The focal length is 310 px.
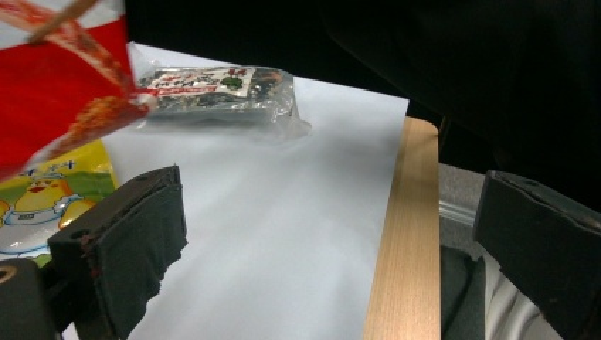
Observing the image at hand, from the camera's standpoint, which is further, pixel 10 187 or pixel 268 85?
pixel 268 85

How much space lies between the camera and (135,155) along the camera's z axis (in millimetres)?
280

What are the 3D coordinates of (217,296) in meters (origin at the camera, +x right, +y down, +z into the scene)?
(-0.048, 0.073, 0.178)

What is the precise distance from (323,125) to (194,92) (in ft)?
0.49

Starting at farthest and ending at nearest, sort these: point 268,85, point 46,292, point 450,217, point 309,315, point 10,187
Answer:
point 450,217, point 268,85, point 10,187, point 309,315, point 46,292

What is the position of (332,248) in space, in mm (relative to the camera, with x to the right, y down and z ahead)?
(22, 55, 216)

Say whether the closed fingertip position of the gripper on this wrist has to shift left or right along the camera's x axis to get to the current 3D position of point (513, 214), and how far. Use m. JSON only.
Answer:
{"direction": "right", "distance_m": 0.044}

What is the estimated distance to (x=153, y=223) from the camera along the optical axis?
75mm

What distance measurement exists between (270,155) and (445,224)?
3.279ft

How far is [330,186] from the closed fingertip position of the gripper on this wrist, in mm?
160

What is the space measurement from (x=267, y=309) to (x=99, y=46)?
16.1 cm

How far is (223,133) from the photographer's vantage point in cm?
32.4

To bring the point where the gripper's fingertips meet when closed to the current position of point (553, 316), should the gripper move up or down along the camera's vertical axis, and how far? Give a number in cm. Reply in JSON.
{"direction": "down", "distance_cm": 2.5}

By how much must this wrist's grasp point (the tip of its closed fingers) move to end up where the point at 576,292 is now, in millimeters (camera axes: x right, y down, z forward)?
(48, 18, -50)

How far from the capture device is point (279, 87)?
14.10 inches

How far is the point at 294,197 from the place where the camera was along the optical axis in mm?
255

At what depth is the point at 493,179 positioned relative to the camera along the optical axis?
0.08 m

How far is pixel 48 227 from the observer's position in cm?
18.0

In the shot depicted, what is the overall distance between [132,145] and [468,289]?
32.7 centimetres

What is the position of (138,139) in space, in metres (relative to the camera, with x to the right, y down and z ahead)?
(-0.159, -0.030, 0.300)

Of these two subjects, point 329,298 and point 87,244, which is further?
point 329,298

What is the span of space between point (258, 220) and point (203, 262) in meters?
0.05

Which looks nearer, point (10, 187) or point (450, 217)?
point (10, 187)

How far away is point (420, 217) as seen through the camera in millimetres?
279

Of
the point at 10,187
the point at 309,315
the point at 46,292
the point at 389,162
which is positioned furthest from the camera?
the point at 389,162

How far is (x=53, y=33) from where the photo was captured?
130mm

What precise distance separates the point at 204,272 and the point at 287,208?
0.261 ft
